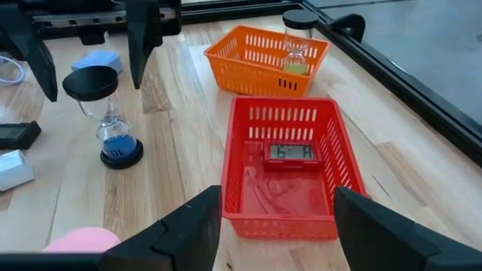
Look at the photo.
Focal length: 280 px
> To line the hand up with the blue-sand timer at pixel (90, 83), how far left or right, and how far up or down?
left by 6.0in; up by 0.9in
> From the end effector's own viewpoint, up or down to point at the red basket at pixel (277, 201)?
down
> Robot, is the small clock at pixel (295, 155) under 4in from your finger tips? Yes or no?
no
> What is the remaining forward travel for the fingers to reach the blue-sand timer?
about 6.0in
> Quick check: fingertips to the red basket at pixel (277, 201), along the approach axis, how far?
about 5.8in
